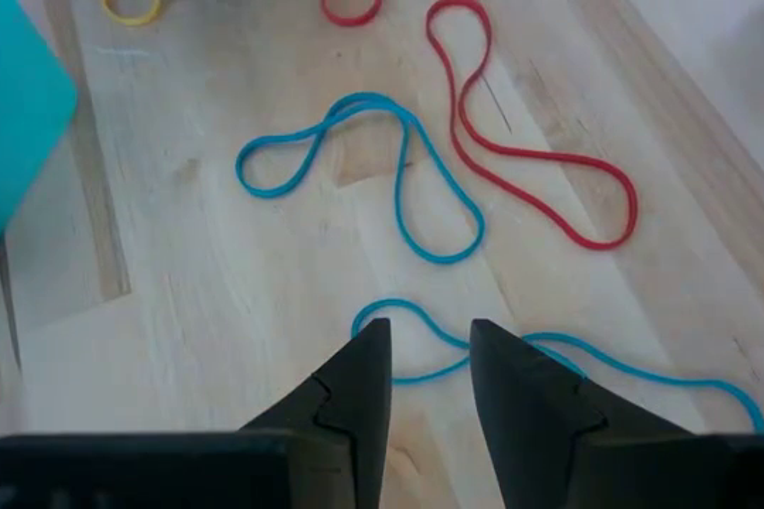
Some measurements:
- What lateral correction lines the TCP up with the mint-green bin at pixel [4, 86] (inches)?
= left: 5.9
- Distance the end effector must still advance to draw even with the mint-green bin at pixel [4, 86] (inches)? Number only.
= 3.0
